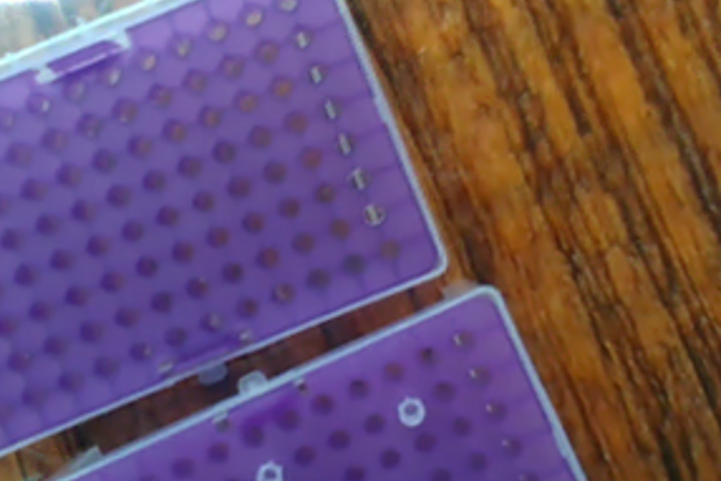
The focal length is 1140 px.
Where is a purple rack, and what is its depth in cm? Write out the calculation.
Position in the image: (137, 210)
Opposite edges: (78, 57), (206, 366)
Apparent size = sqrt((206 - 78)**2 + (366 - 57)**2) = 334 px
Actual size ~ 7.8 cm
Distance = focal length * actual size / apparent size = 1140 * 7.8 / 334 = 26.6 cm
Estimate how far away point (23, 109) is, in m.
0.26
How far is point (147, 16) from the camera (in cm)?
26.5
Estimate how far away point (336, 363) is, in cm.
26.2
